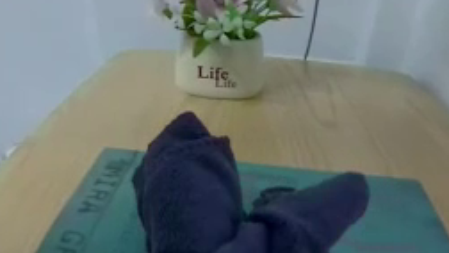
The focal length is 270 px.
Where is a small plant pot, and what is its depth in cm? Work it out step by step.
Position in the image: (225, 72)
Endpoints: (175, 67), (264, 67)
Size in the image = 264 - 175 = 89 px
Physical size ≈ 11.8 cm
Distance = focal length · physical size / size in the image = 270 · 11.8 / 89 = 35.8 cm
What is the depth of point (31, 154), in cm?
24.6
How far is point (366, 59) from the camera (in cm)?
58.5
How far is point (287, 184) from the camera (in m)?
0.18
